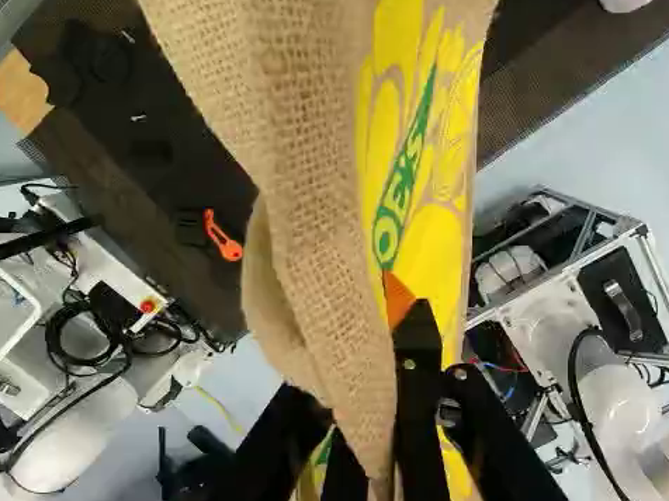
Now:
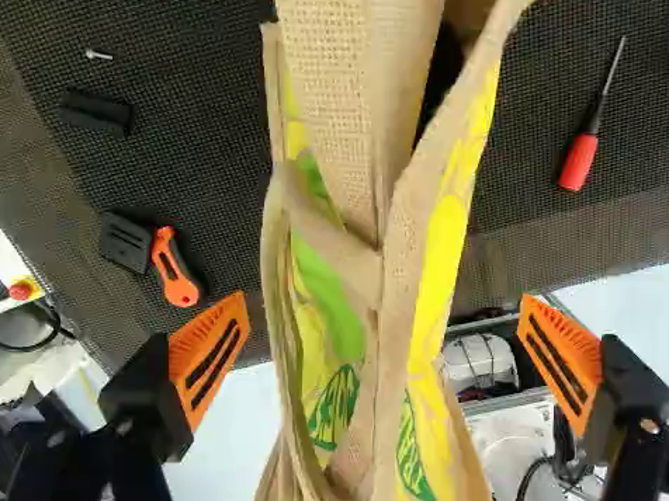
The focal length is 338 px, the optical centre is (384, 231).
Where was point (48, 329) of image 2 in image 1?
[174, 340]
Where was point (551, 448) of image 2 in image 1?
[594, 319]
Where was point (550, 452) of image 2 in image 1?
[594, 323]
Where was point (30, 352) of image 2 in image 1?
[166, 355]
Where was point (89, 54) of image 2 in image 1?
[133, 118]
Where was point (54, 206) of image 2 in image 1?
[144, 221]
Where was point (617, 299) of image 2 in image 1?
[660, 186]
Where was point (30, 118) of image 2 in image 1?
[116, 170]
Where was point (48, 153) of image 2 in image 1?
[131, 188]
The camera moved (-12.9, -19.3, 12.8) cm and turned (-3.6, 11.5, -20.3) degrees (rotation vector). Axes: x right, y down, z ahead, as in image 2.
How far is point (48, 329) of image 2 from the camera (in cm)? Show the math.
Match in image 1: (174, 340)
Lens distortion: too large to triangulate
Estimated depth ≈ 63.2 cm
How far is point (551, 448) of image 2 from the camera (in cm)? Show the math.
Match in image 1: (594, 319)
Lens distortion: small
Without the rotation = (594, 319) rotated by (3.6, -11.5, 20.3) degrees = (474, 340)
Disparity in y = 340 - 448 = -108 px
Pixels from centre = 340 - 231 = 109 px
Depth = (focal length × move down - pixels from centre × move ahead) / disparity = (338 × (-19.3) - 109 × 12.8) / (-108) = (-6523.4 - 1395.2) / (-108) = -7918.6 / (-108) = 73.3 cm
